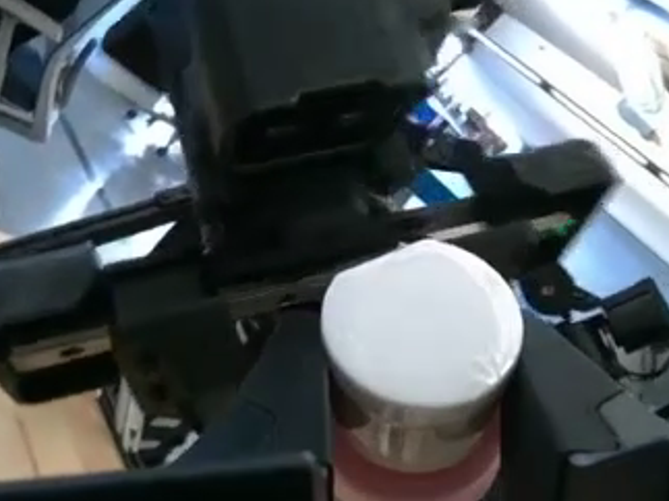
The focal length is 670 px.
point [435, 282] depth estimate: 9.6 centimetres.
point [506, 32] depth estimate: 516.5 centimetres.
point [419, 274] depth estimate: 9.7 centimetres.
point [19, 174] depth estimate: 281.7 centimetres.
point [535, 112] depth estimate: 498.8 centimetres.
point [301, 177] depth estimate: 19.3 centimetres.
